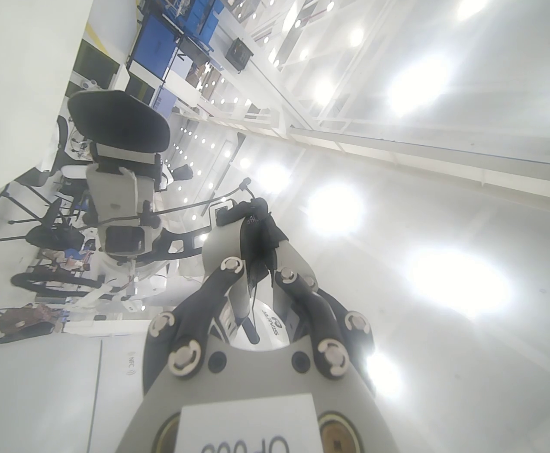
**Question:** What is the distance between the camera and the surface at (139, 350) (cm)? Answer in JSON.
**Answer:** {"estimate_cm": 32.2}

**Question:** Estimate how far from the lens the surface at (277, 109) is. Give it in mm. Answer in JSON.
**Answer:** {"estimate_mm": 5306}

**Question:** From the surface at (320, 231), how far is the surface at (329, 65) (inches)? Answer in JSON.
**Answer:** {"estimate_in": 175.5}

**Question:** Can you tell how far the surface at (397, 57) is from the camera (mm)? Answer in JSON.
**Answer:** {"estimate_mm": 4222}

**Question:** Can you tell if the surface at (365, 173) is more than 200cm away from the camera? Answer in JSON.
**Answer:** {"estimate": true}

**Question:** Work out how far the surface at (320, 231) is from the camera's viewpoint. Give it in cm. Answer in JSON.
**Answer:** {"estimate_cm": 482.9}

